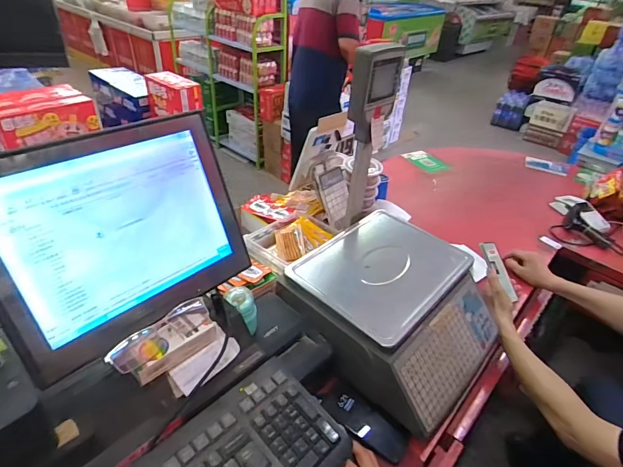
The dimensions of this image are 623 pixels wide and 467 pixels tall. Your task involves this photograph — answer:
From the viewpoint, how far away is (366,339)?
0.646 meters

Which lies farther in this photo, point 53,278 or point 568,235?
point 568,235

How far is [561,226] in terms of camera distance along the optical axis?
123.2 cm

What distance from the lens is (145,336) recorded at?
47.6 centimetres

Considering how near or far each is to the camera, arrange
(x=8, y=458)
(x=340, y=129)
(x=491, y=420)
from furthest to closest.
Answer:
(x=491, y=420) → (x=340, y=129) → (x=8, y=458)

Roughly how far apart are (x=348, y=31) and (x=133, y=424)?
1.804 m

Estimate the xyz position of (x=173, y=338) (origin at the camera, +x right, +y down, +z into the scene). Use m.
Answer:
(-0.171, 0.130, 0.481)

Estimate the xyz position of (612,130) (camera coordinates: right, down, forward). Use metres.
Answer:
(1.235, -0.425, 1.547)

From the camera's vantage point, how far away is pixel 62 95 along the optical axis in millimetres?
1576

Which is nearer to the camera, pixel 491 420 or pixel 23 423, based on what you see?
pixel 23 423

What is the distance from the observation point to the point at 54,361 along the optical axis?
42.3cm

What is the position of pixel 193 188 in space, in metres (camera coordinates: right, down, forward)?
(-0.162, -0.062, 0.529)

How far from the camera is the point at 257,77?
8.911ft

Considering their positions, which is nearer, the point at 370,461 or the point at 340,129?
the point at 370,461

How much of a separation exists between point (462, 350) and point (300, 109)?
159.0 cm

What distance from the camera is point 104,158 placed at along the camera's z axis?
0.451 meters

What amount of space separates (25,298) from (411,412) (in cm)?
56.5

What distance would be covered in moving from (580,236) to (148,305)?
1.275m

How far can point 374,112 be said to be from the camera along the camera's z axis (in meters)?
0.765

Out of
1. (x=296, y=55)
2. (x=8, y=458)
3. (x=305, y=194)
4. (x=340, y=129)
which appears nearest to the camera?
(x=8, y=458)

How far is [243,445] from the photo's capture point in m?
0.463

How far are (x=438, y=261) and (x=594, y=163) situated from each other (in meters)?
1.271

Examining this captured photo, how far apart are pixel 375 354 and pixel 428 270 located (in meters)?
0.235
